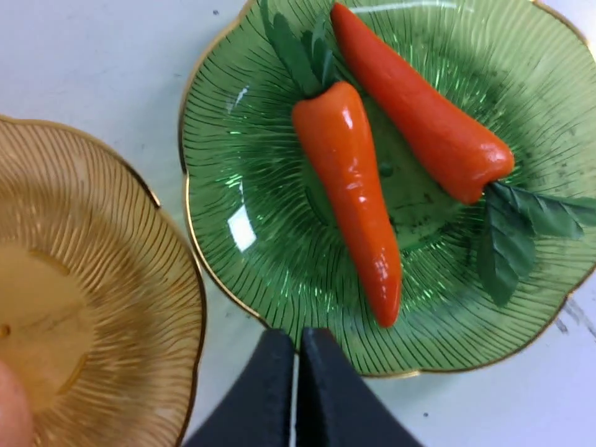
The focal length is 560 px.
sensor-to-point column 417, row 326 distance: 33.2 cm.
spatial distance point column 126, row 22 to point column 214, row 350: 21.6 cm.
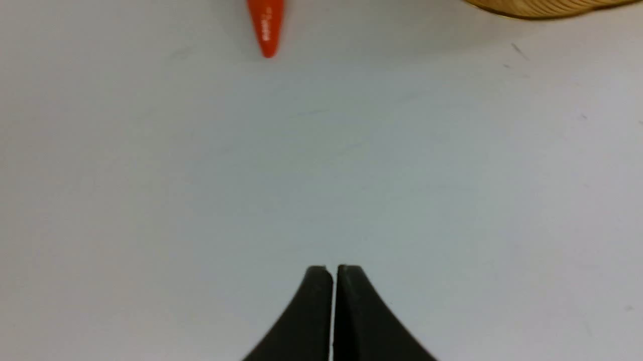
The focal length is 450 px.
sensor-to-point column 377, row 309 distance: 9.1 cm.
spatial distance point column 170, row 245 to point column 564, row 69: 30.1 cm.
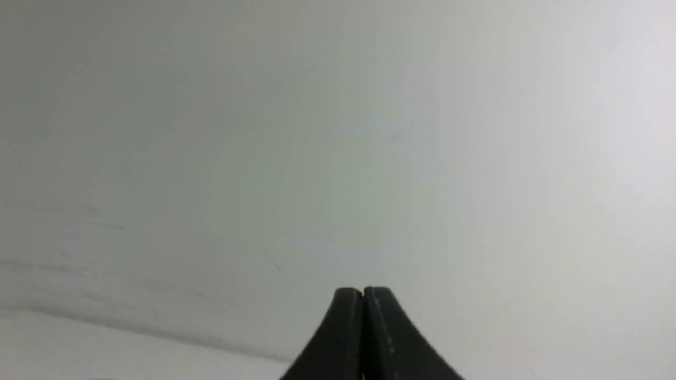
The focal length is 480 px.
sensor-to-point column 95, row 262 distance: 97.9 cm.
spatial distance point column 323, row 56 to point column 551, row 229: 48.6 cm.
